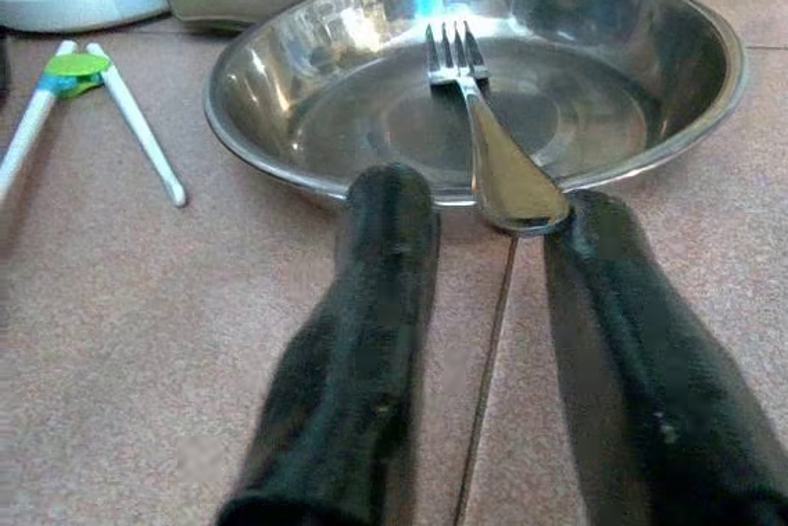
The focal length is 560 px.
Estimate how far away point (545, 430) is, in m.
0.111
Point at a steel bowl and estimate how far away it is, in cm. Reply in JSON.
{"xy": [262, 68], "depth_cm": 19.1}
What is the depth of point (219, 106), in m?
0.158
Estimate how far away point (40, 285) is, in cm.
15.5
